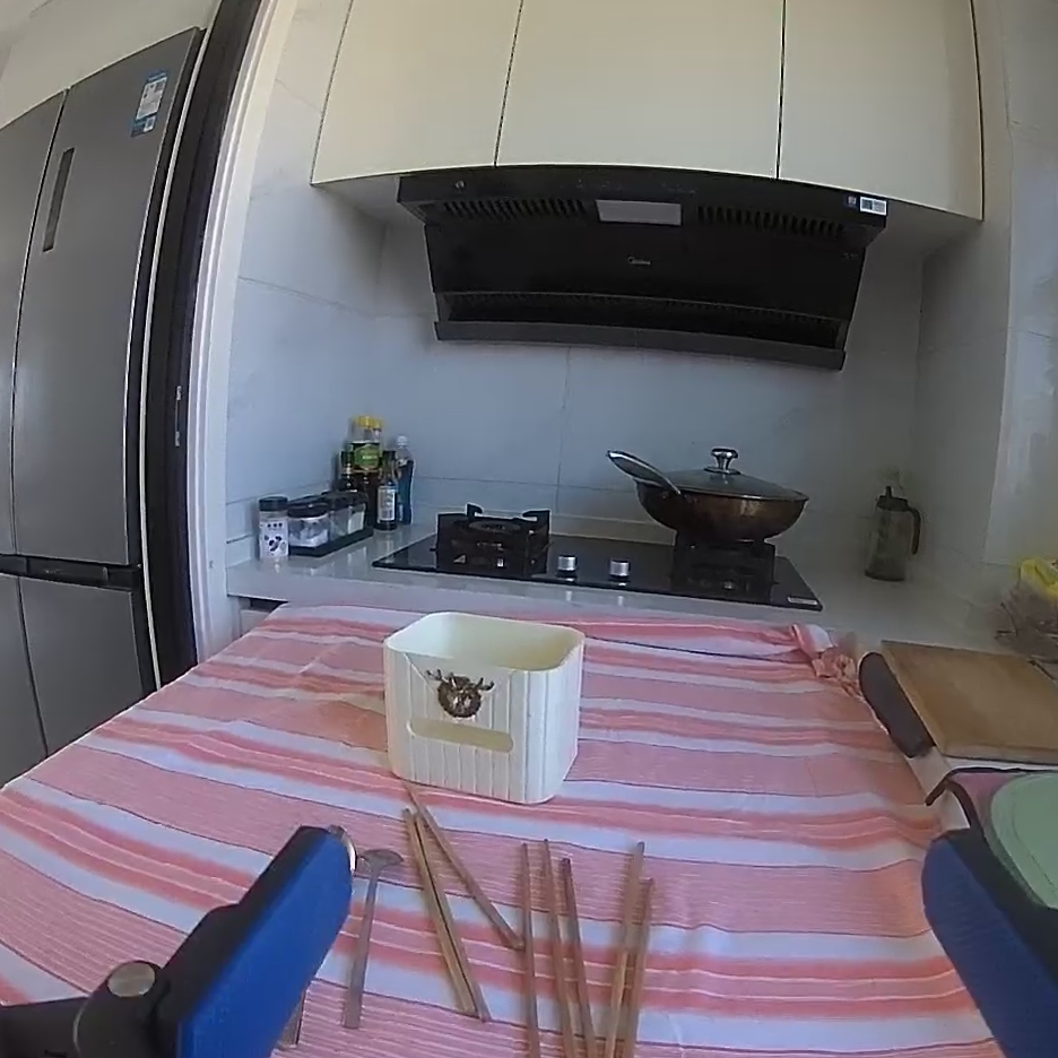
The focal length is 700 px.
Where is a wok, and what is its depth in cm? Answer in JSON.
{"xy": [717, 503], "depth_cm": 114.2}
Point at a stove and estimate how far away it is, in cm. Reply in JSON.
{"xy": [478, 544], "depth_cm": 126.5}
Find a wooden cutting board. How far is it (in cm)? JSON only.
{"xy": [987, 708], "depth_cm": 66.6}
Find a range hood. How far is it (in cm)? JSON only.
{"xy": [541, 253], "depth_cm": 125.2}
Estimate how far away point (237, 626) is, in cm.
108.6
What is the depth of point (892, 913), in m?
0.462
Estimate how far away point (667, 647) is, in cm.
99.0
